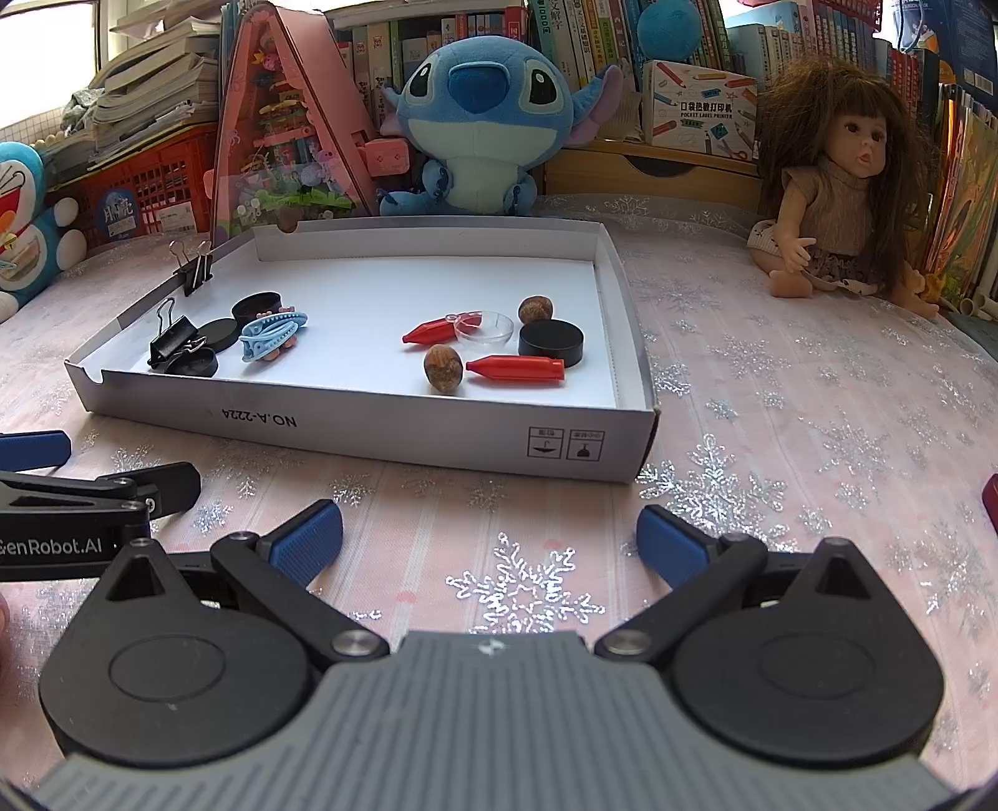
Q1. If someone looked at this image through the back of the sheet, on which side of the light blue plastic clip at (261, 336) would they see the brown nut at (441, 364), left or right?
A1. left

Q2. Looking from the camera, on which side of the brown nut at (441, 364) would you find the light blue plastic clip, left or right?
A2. left

